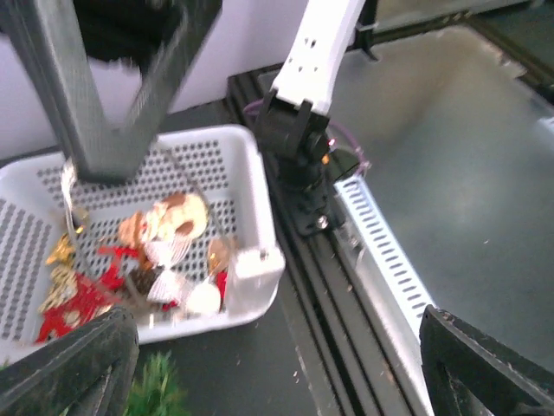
The estimated distance from the surface at (378, 289) to the surface at (120, 265) is 341 mm.
From the camera's viewpoint, the closer of the surface at (457, 178) and the surface at (16, 143) is the surface at (457, 178).
The Euclidean distance from the surface at (482, 305) to the surface at (457, 282) measures 36 mm.
Out of the surface at (493, 214) and the surface at (482, 305), the one further from the camera is the surface at (493, 214).
From the surface at (16, 143) to the surface at (493, 214) it is 853 mm.
In camera coordinates, the surface at (120, 265) has a depth of 458 mm.
